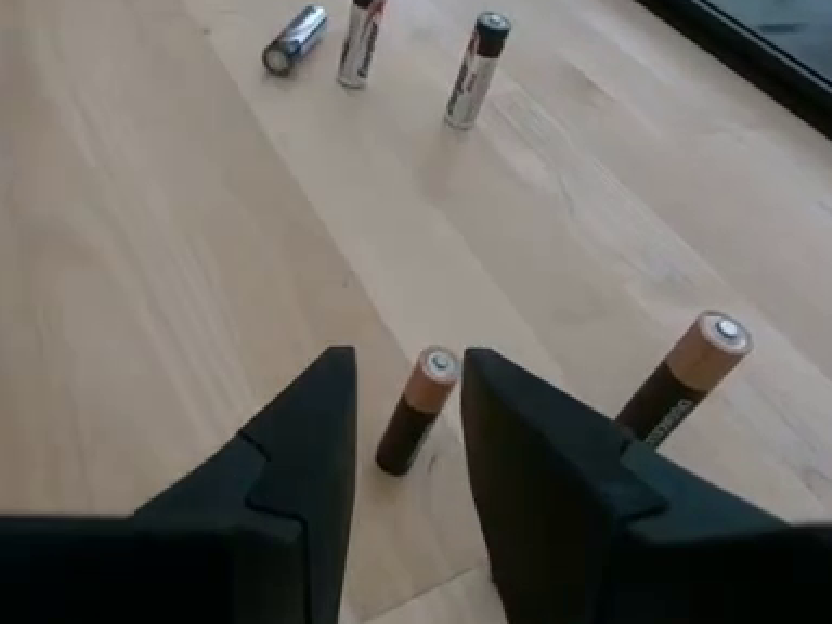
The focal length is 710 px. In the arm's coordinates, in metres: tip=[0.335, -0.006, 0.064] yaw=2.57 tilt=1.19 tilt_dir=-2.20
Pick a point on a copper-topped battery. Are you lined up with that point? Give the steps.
Copper-topped battery: at (412, 410)
Spot straight below the gripper: (351, 572)
Error right in the picture ≈ 0.010 m
Error up in the picture ≈ 0.025 m
Picture right, in the arm's axes = (cos(yaw), sin(yaw)) = (cos(2.57), sin(2.57)) = (-0.841, 0.541)
Picture up, in the arm's axes = (-sin(yaw), cos(yaw)) = (-0.541, -0.841)
Move = error right * picture right + error up * picture up = 0.010 * (-0.841, 0.541) + 0.025 * (-0.541, -0.841) = (-0.022, -0.016) m
Target = tip + move = (0.335, -0.006) + (-0.022, -0.016) = (0.313, -0.022) m
Length of the move = sqrt((-0.022)^2 + (-0.016)^2) = 0.027 m
Lined up (within 0.02 m)? 0.027 >= 0.02, so no
